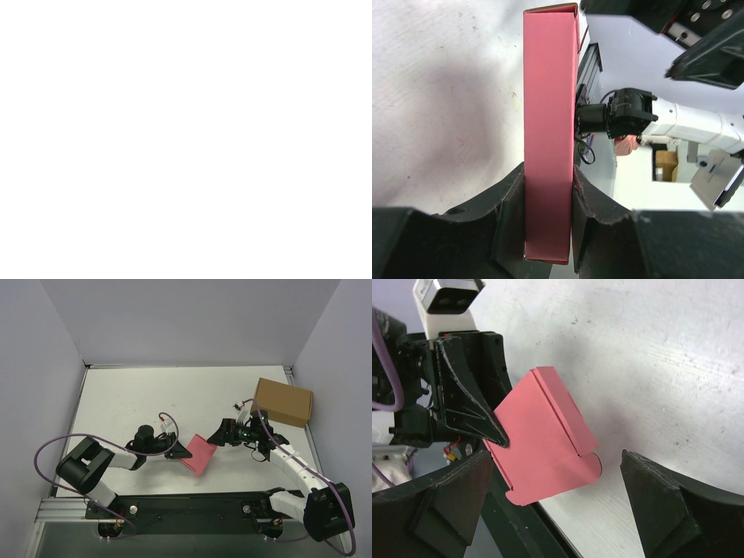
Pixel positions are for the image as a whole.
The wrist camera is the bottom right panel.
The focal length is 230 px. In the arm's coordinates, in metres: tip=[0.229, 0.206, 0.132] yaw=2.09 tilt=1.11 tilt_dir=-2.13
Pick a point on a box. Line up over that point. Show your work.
Box: pixel (543, 439)
Where the gripper would land: (582, 444)
Offset right in the image ≈ -0.038 m
Offset up in the image ≈ 0.002 m
Image right, in the arm's axes = (cos(yaw), sin(yaw)) = (cos(2.09), sin(2.09)) = (-0.496, 0.868)
Image up, in the arm's axes = (-sin(yaw), cos(yaw)) = (-0.868, -0.496)
Move = offset right × image right + offset up × image up = -0.038 × (-0.496, 0.868) + 0.002 × (-0.868, -0.496) = (0.017, -0.034) m
New position = tip + move = (0.229, 0.206) + (0.017, -0.034) = (0.246, 0.172) m
Length of the move = √(0.017² + (-0.034)²) = 0.038 m
Lined up to begin with (within 0.02 m)? 0.038 ≥ 0.02, so no
